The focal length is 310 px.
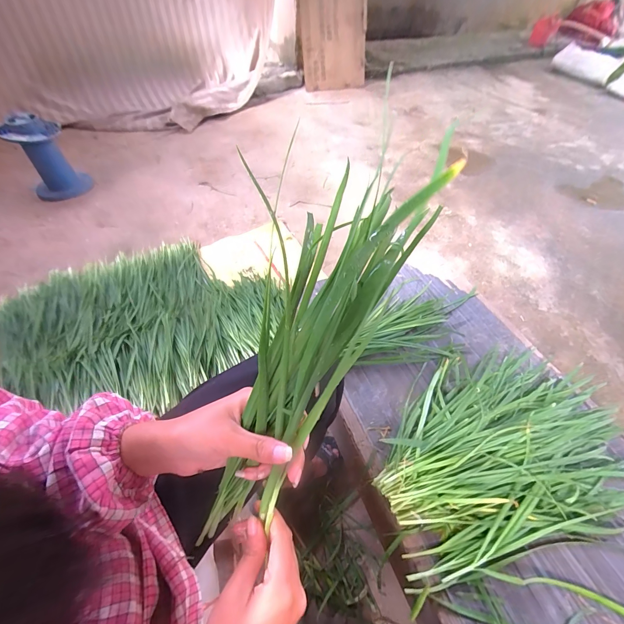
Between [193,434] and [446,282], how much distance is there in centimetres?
66.6

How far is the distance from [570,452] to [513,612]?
23.0cm

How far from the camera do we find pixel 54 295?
0.997 meters

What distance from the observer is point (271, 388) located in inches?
9.05

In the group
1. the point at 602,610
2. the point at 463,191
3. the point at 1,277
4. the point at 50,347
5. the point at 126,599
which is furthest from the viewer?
the point at 463,191

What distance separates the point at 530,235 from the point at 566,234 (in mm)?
157

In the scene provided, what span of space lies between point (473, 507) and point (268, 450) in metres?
0.347

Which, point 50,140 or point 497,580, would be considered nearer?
point 497,580

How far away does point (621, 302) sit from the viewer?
3.615 ft

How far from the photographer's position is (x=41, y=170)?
146.2cm

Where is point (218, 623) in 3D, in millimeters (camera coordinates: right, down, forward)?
(-60, 200, 197)

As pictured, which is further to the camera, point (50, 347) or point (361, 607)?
point (50, 347)

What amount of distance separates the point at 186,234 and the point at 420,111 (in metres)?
2.075

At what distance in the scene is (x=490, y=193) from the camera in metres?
1.565

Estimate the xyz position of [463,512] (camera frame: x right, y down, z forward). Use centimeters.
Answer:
(19.7, 26.1, 40.2)

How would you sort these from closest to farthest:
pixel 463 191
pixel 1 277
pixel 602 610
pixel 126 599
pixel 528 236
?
pixel 126 599 < pixel 602 610 < pixel 1 277 < pixel 528 236 < pixel 463 191

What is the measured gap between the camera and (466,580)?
0.376m

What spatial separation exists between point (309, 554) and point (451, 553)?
1.096 feet

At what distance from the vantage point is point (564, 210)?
1.481 metres

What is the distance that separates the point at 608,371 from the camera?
0.911 metres

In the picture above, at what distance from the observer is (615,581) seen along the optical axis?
38.2 cm

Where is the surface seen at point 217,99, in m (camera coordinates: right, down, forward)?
(-0.687, -1.537, 2.302)

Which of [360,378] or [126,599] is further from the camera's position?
[360,378]
